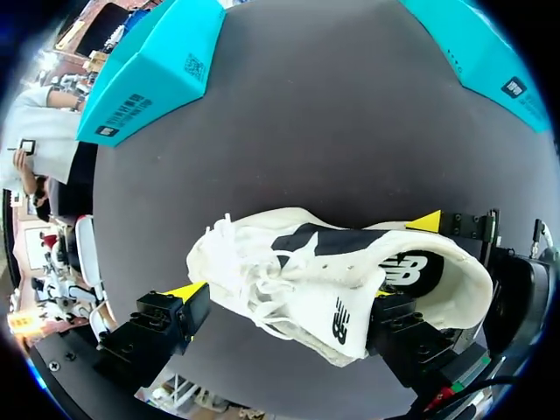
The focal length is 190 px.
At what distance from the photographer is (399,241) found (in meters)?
0.10

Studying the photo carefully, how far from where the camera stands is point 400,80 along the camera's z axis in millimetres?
150

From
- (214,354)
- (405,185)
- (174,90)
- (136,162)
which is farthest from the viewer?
(136,162)

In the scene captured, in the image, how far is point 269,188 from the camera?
20.9cm

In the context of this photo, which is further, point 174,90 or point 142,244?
point 142,244

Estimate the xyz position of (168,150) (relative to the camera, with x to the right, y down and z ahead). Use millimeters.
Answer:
(-185, -109, 260)

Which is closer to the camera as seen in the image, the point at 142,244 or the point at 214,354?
the point at 214,354

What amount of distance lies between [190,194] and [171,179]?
52mm

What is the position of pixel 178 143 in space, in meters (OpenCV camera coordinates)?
(-0.159, -0.115, 0.252)

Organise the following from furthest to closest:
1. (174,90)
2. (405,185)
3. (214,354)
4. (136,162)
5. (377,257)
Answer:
(136,162)
(214,354)
(174,90)
(405,185)
(377,257)

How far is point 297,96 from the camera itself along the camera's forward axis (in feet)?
0.63

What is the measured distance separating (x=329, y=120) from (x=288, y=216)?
0.12 m

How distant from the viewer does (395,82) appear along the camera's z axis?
152 mm

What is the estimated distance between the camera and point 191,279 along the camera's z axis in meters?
0.18

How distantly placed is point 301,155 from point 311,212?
6.4 cm

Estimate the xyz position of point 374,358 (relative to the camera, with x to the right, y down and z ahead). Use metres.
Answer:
(0.135, 0.202, 0.174)

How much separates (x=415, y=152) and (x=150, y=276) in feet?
1.56

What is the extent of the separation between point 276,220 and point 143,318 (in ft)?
0.45

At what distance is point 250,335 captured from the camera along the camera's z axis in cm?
22.9

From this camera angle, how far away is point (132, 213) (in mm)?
305

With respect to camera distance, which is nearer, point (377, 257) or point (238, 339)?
point (377, 257)

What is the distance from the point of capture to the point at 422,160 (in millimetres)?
154
